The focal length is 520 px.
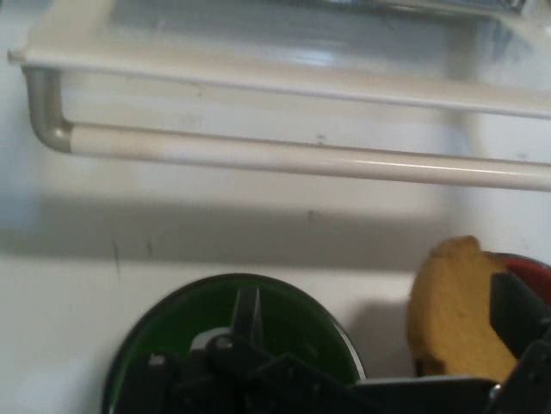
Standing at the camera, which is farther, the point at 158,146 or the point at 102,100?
the point at 102,100

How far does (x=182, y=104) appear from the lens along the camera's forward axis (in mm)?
484

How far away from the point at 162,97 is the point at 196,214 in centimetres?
12.3

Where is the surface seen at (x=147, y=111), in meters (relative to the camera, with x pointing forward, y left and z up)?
(0.474, 0.116, 0.086)

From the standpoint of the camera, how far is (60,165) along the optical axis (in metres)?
0.436

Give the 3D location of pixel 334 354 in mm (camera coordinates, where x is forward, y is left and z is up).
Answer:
(356, -40, -101)

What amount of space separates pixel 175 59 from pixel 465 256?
22.2 centimetres

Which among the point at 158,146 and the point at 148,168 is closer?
the point at 158,146

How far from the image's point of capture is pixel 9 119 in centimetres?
44.8

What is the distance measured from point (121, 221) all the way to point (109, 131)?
13.6 cm

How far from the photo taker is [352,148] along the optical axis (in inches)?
12.97

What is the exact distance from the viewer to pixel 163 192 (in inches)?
17.39

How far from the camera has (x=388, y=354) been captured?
40.8 centimetres

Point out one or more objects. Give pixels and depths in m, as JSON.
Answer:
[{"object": "door handle", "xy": [302, 155], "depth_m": 0.320}]

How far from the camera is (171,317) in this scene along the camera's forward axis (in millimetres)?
358

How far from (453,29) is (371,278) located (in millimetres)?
304

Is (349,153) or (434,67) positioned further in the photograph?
(434,67)

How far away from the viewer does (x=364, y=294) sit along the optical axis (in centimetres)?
43.1
